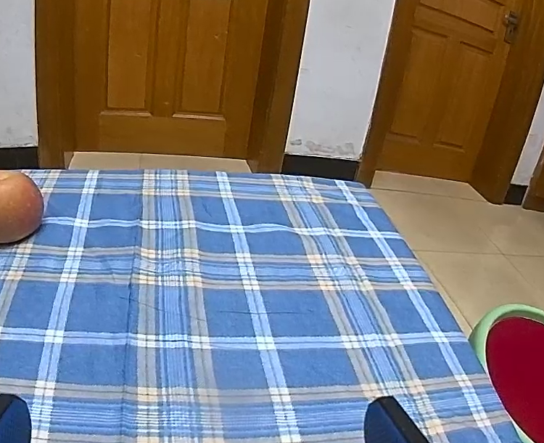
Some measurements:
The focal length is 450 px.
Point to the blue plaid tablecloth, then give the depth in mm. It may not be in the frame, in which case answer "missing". (177, 319), 314 millimeters
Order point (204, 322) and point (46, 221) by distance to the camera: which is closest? Point (204, 322)
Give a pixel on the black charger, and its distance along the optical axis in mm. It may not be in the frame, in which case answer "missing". missing
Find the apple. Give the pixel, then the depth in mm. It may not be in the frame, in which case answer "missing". (4, 205), 328 millimeters
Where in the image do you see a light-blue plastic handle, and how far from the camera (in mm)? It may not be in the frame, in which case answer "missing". missing
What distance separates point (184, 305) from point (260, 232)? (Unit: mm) 132 millimeters
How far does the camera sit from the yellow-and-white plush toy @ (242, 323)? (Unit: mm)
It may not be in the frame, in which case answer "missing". missing
